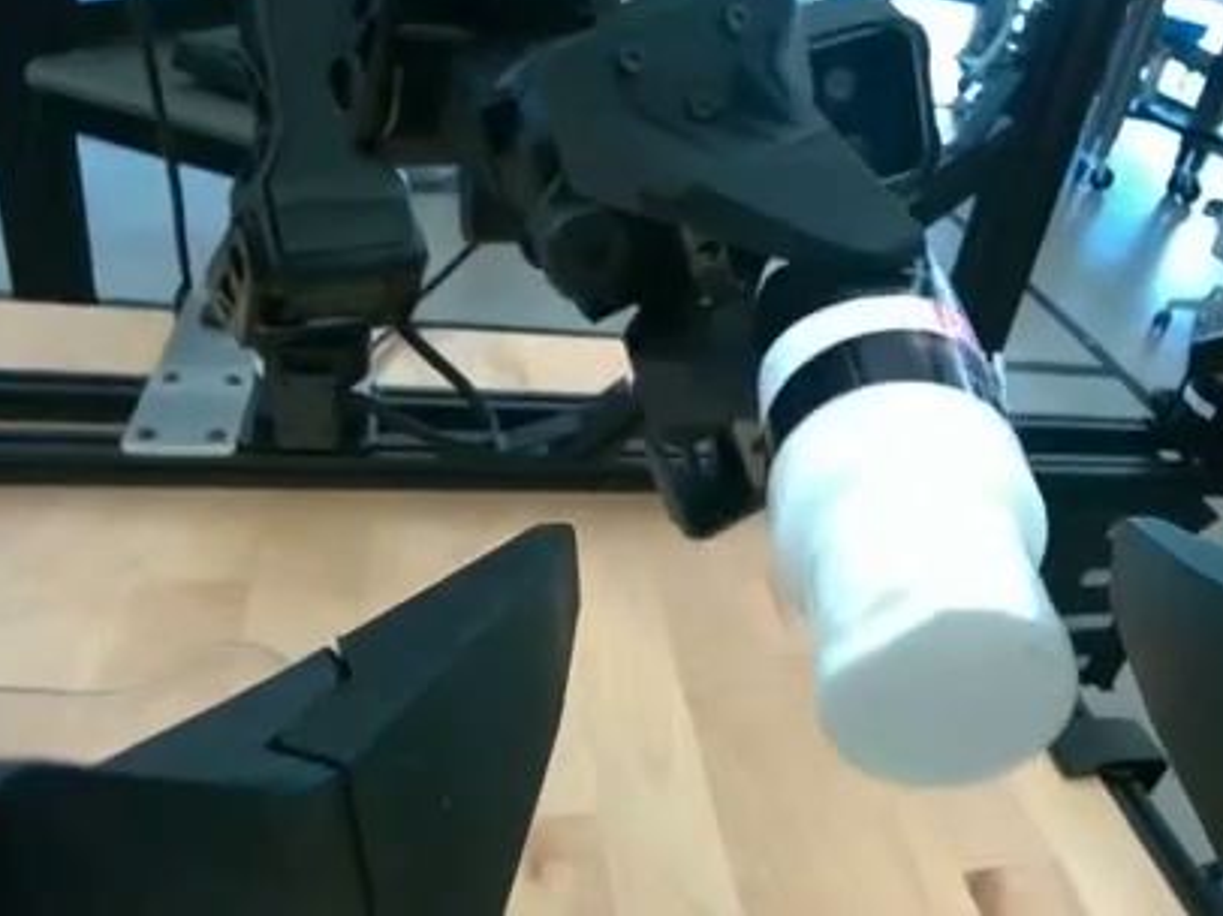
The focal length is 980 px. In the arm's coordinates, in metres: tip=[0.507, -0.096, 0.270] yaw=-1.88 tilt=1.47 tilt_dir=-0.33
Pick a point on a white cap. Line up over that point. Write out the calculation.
White cap: at (944, 658)
Going straight down, the gripper lands at: (839, 553)
Error right in the image ≈ 0.011 m
Error up in the image ≈ -0.013 m
Image right, in the arm's axes = (cos(yaw), sin(yaw)) = (cos(-1.88), sin(-1.88)) = (-0.304, -0.953)
Image up, in the arm's axes = (-sin(yaw), cos(yaw)) = (0.953, -0.304)
Move = error right · image right + error up · image up = 0.011 · (-0.304, -0.953) + (-0.013) · (0.953, -0.304) = (-0.016, -0.007) m
Goal = tip + move = (0.507, -0.096) + (-0.016, -0.007) = (0.491, -0.103) m
Distance to move = √((-0.016)² + (-0.007)²) = 0.017 m
Already lined up (within 0.02 m)? 0.017 < 0.02, so yes
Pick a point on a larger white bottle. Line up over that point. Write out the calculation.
Larger white bottle: at (905, 498)
Going straight down, the gripper lands at: (839, 553)
Error right in the image ≈ 0.007 m
Error up in the image ≈ 0.004 m
Image right, in the arm's axes = (cos(yaw), sin(yaw)) = (cos(-1.88), sin(-1.88)) = (-0.304, -0.953)
Image up, in the arm's axes = (-sin(yaw), cos(yaw)) = (0.953, -0.304)
Move = error right · image right + error up · image up = 0.007 · (-0.304, -0.953) + 0.004 · (0.953, -0.304) = (0.002, -0.008) m
Goal = tip + move = (0.507, -0.096) + (0.002, -0.008) = (0.509, -0.104) m
Distance to move = √(0.002² + (-0.008)²) = 0.008 m
Already lined up (within 0.02 m)? 0.008 < 0.02, so yes
